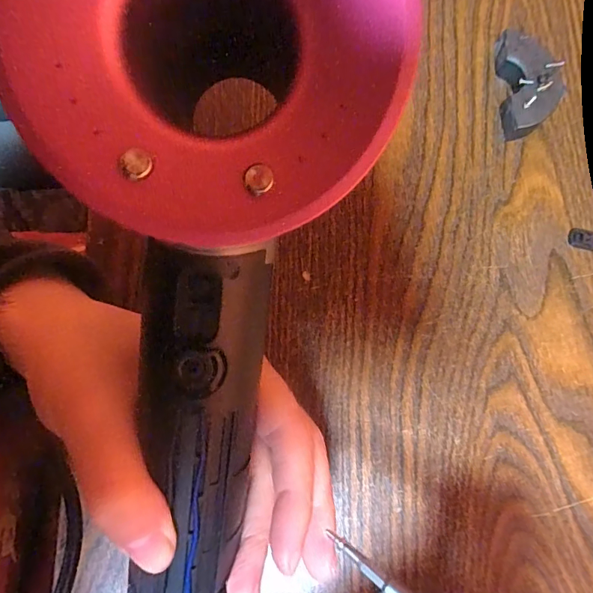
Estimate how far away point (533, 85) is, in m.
0.227
